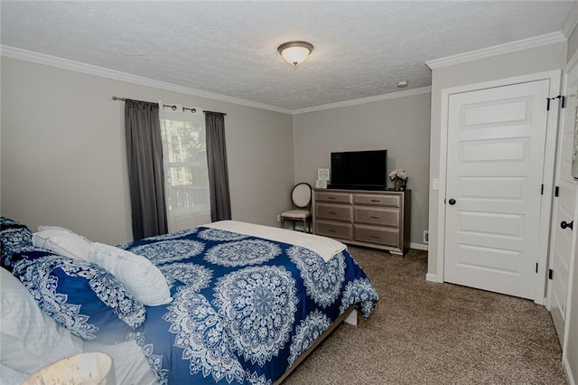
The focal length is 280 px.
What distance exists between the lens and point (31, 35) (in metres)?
2.21

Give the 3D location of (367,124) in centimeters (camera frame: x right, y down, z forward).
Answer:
(130, -113, 472)

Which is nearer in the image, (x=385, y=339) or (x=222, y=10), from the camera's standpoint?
(x=222, y=10)

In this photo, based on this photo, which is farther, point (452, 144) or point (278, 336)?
point (452, 144)

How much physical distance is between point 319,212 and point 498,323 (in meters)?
2.89

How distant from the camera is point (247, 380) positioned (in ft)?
4.78

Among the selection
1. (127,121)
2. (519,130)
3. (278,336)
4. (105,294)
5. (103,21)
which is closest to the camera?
(105,294)

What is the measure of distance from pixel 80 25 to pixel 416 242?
471cm

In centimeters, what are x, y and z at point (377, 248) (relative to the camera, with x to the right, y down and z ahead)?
(136, 85, 434)

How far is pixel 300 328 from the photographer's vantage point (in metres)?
1.84

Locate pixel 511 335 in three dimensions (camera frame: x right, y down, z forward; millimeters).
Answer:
(1748, 1124, 2234)

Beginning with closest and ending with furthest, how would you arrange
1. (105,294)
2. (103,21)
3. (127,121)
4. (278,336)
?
1. (105,294)
2. (278,336)
3. (103,21)
4. (127,121)

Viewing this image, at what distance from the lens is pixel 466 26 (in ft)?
7.31

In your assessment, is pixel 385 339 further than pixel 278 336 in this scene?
Yes

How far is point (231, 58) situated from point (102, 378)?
2633 mm

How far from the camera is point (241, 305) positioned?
5.04 ft

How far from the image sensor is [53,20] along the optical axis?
6.54 feet

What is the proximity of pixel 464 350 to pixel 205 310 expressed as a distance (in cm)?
192

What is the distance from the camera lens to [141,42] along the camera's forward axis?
2361mm

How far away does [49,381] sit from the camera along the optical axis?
90cm

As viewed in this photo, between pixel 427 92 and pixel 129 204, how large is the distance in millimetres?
4231

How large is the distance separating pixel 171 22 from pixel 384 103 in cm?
342

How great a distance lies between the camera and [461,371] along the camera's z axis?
188 cm
